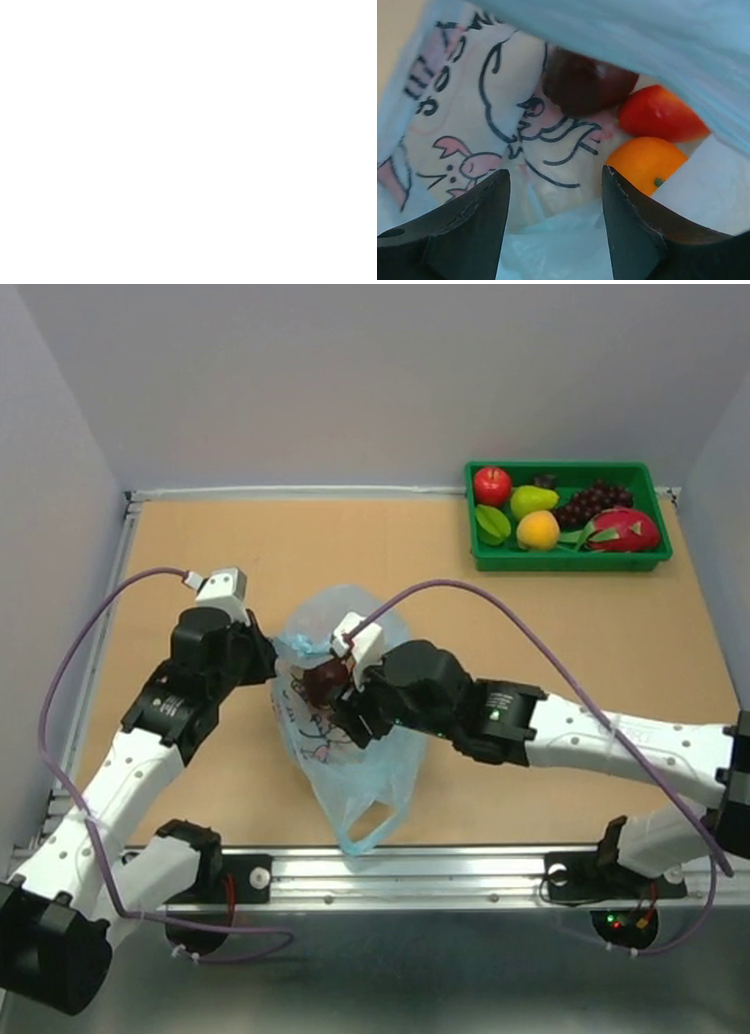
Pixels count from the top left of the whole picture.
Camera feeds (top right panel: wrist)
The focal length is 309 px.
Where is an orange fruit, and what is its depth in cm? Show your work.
Pixel: (646, 165)
Edge pixels: (628, 142), (666, 180)
Size in the image = sqrt((666 - 628)^2 + (180 - 142)^2) = 54 px
True size ≈ 4.2 cm
Distance from the camera = focal length * true size / size in the image = 309 * 4.2 / 54 = 24.0 cm
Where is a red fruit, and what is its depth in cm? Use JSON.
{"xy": [661, 116], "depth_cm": 23.5}
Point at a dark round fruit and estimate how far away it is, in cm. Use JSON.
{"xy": [584, 81], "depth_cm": 24.0}
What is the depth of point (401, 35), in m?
0.32
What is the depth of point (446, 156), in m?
0.29
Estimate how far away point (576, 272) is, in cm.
27.2
